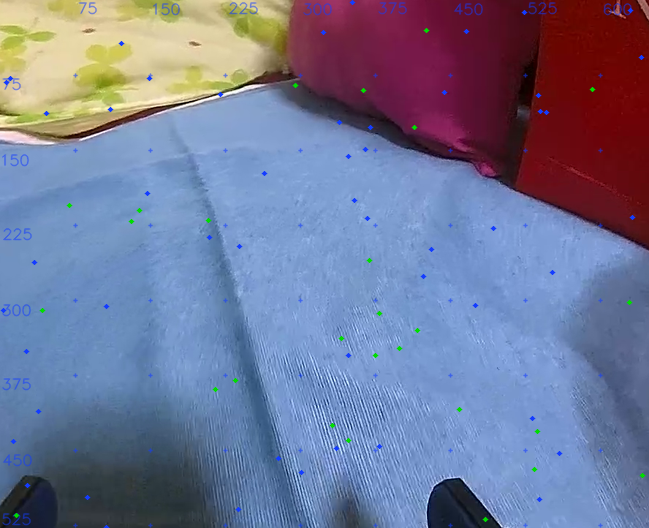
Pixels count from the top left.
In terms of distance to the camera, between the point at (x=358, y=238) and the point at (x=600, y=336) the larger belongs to the point at (x=358, y=238).
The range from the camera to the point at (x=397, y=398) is 18.3 centimeters.
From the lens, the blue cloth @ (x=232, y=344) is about 20.7 centimeters away.
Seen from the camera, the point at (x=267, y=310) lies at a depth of 22.3 centimeters.
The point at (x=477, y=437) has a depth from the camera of 16.9 centimeters.
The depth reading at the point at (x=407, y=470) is 15.8 centimeters.
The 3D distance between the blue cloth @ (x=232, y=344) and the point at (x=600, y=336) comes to 19.8 centimeters.
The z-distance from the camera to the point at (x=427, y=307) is 22.7 centimeters.
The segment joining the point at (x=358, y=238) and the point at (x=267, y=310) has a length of 8.0 centimeters.
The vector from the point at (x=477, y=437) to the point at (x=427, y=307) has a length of 7.6 centimeters.
